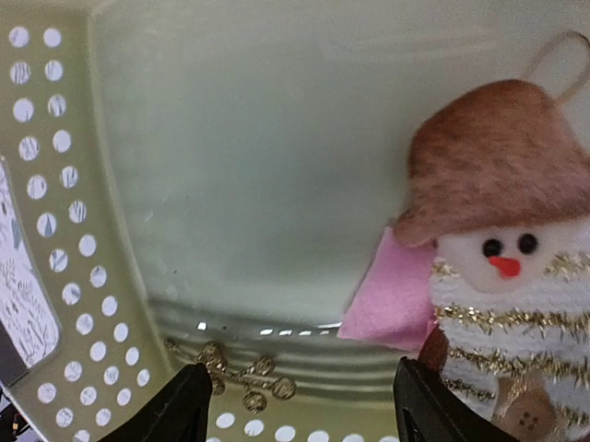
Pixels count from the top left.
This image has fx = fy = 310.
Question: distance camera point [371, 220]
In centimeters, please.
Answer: 10.0 centimeters

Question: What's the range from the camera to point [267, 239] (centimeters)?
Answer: 11.3 centimeters

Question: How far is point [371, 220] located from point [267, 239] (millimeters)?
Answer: 38 millimeters

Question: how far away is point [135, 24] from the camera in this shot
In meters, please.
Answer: 0.098 meters

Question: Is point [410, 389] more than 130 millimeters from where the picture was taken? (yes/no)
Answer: no

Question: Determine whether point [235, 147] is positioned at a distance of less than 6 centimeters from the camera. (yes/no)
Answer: no

